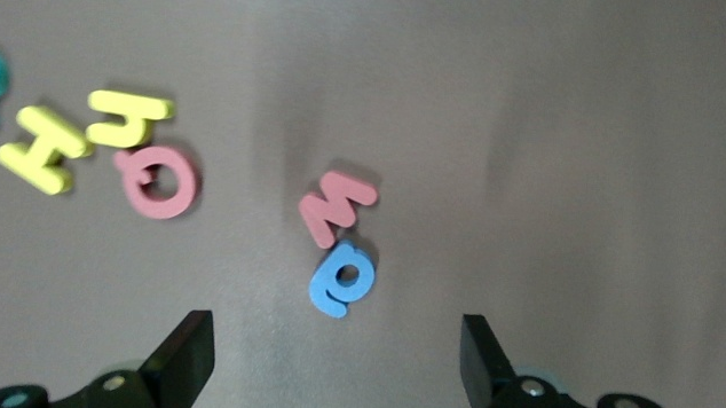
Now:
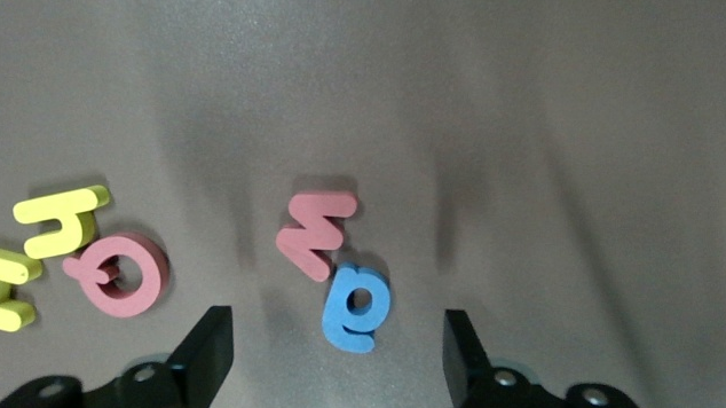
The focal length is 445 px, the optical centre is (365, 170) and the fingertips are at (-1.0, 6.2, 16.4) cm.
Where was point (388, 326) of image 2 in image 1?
[363, 302]
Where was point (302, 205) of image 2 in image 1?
[332, 182]
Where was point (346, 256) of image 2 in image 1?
[349, 235]
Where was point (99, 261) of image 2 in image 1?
[145, 164]
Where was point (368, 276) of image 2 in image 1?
[362, 258]
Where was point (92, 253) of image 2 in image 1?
[142, 155]
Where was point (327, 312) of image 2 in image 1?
[317, 274]
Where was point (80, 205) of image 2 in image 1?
[149, 112]
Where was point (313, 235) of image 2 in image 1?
[331, 209]
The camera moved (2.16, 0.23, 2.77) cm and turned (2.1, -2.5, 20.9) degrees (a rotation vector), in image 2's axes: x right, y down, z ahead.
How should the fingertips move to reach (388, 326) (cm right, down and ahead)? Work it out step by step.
Match in image 1: (363, 302)
Lens distortion: small
With the camera's turn undone = (363, 302) rotated by (-2.1, 2.5, -20.9) degrees = (433, 308)
Disparity in x = 433 - 388 = 45 px
Pixels from centre = 433 - 365 = 68 px
Depth = (focal length × move right - pixels from centre × move ahead) / disparity = (445 × 2.16 - 68 × 2.77) / 45 = (961.2 - 188.36) / 45 = 772.84 / 45 = 17.2 cm
Right of the camera = (x - centre x) × depth / focal length = (388 - 365) × 17.2 / 445 = 0.9 cm
Down from the camera = (y - centre y) × depth / focal length = (326 - 170) × 17.2 / 445 = 6.0 cm
Offset = (right, down, depth) - fingertips = (0.9, 6.0, 17.2) - (-1.0, 6.2, 16.4) = (1.9, -0.2, 0.8) cm
Between the fingers? maybe
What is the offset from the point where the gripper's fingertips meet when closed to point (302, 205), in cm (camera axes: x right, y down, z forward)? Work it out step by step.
Match in image 1: (332, 182)
Lens distortion: small
With the camera's turn undone = (332, 182) rotated by (-2.1, 2.5, -20.9) degrees = (360, 205)
Disparity in x = 360 - 302 = 58 px
Pixels from centre = 360 - 365 = -5 px
Depth = (focal length × move right - pixels from centre × move ahead) / disparity = (445 × 2.16 - (-5) × 2.77) / 58 = (961.2 - (-13.85)) / 58 = 975.05 / 58 = 16.8 cm
Right of the camera = (x - centre x) × depth / focal length = (302 - 365) × 16.8 / 445 = -2.4 cm
Down from the camera = (y - centre y) × depth / focal length = (205 - 170) × 16.8 / 445 = 1.3 cm
Offset = (right, down, depth) - fingertips = (-2.4, 1.3, 16.8) - (-1.0, 6.2, 16.4) = (-1.4, -4.9, 0.4) cm
Between the fingers? no
